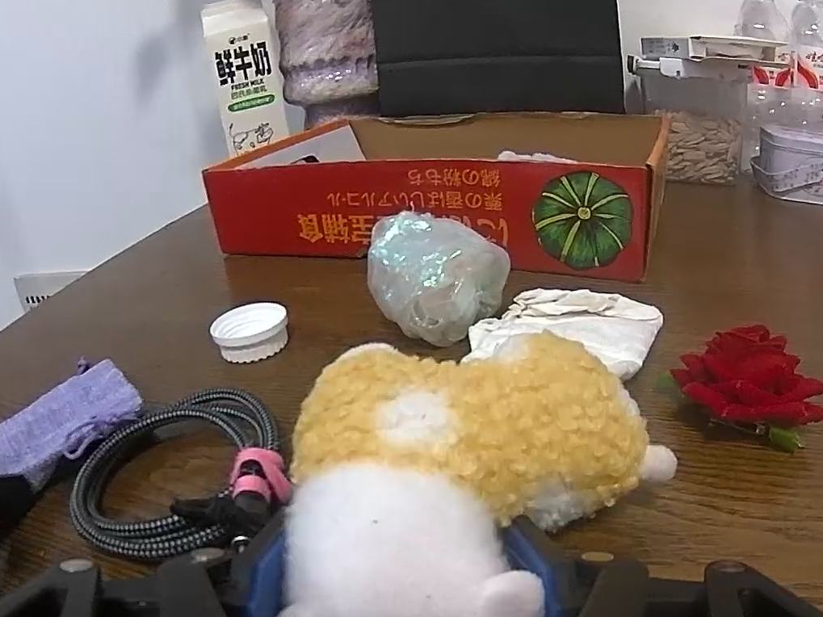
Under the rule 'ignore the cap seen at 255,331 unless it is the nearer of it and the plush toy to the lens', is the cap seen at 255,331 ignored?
yes

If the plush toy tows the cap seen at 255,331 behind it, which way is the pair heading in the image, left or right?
right

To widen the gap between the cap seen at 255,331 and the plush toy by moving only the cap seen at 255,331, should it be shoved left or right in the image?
left

